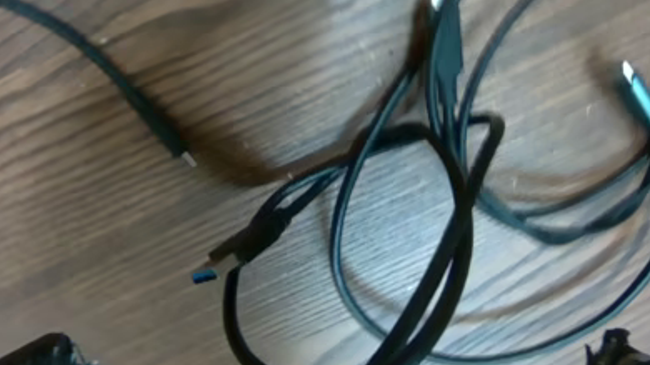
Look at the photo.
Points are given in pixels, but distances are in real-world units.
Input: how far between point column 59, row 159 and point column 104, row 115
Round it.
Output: As the crow flies, point column 59, row 159 to point column 104, row 115 is 3 cm.
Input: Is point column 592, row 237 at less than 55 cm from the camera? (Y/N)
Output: Y
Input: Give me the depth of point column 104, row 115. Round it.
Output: Point column 104, row 115 has a depth from the camera of 21 cm.
